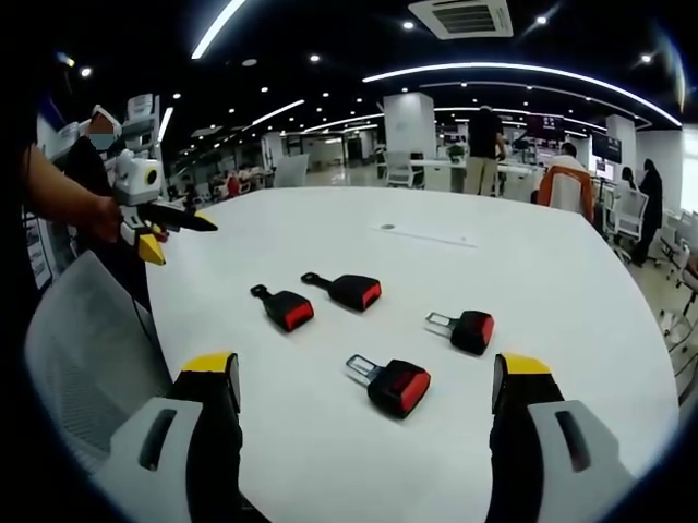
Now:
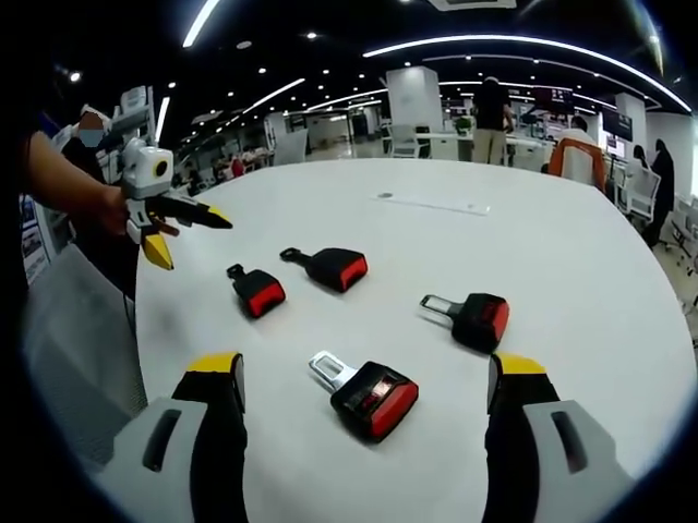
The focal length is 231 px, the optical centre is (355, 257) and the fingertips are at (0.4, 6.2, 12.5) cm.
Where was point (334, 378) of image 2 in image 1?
[367, 373]
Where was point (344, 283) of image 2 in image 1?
[364, 304]
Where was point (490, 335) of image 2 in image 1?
[480, 341]
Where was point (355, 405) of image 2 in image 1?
[389, 388]
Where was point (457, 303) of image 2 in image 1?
[454, 318]
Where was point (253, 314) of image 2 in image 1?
[287, 328]
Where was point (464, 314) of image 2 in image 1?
[459, 326]
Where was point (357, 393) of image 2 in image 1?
[389, 380]
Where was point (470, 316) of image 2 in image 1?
[464, 328]
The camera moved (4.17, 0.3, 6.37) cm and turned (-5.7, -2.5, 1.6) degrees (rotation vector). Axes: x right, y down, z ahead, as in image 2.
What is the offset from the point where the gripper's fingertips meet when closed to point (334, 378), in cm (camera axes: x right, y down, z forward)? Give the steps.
In image 1: (367, 373)
Lens distortion: too large to triangulate
Depth by eye: about 17.1 cm
Right of the camera: about -1.7 cm
Down from the camera: about 10.0 cm
Offset = (right, down, depth) - fingertips = (-1.7, 10.0, 17.1) - (0.4, 6.2, 12.5) = (-2.1, 3.8, 4.6) cm
Is that point where the fingertips would close? no
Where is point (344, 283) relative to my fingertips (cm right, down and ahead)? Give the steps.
In image 1: (364, 304)
Lens distortion: small
Corrected for the turn = (364, 304) rotated by (5.7, 2.5, -1.6) degrees = (375, 280)
Disparity in x = 375 - 344 = 31 px
Pixels from centre = 375 - 355 = 20 px
Depth = (focal length * move right - pixels from centre * move ahead) / disparity = (231 * 4.17 - 20 * 6.37) / 31 = (963.27 - 127.4) / 31 = 835.87 / 31 = 27.0 cm
Right of the camera = (x - centre x) * depth / focal length = (344 - 355) * 27.0 / 231 = -1.3 cm
Down from the camera = (y - centre y) * depth / focal length = (283 - 257) * 27.0 / 231 = 3.0 cm
Offset = (right, down, depth) - fingertips = (-1.3, 3.0, 27.0) - (0.4, 6.2, 12.5) = (-1.7, -3.2, 14.5) cm
Is that point where the fingertips would close? no
